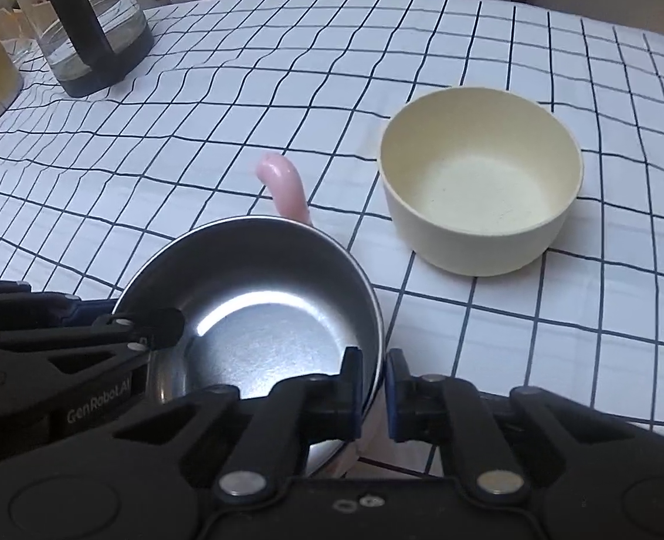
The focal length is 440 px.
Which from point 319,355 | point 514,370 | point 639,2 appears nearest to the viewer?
point 319,355

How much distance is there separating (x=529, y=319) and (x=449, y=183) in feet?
0.343

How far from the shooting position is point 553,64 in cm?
32.5

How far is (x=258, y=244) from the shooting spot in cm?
18.8

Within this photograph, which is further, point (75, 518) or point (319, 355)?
point (319, 355)

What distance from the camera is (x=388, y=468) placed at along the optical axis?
195 millimetres

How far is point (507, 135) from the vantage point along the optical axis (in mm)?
250

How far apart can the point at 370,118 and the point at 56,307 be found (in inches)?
10.02

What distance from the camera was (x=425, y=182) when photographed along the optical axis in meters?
0.268

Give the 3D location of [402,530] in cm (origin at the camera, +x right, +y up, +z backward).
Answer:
(0.8, -3.4, -4.9)

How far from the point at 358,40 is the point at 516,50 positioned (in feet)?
0.500

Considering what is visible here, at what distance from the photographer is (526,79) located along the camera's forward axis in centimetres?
31.8

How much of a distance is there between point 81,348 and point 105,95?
421 millimetres

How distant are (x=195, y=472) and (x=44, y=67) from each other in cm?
74.3

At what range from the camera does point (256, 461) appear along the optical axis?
6.4cm

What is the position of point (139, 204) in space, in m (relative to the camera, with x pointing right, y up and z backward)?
(-0.152, 0.050, -0.318)

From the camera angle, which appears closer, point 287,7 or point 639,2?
point 287,7

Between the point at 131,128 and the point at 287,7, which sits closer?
the point at 131,128

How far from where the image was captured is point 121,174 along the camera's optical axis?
13.49 inches

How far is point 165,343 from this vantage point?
185 mm

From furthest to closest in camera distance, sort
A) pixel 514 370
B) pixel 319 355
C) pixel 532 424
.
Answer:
pixel 514 370 → pixel 319 355 → pixel 532 424

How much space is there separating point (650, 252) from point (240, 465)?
269 millimetres

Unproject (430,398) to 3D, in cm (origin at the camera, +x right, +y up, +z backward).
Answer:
(2.3, -3.1, -9.8)
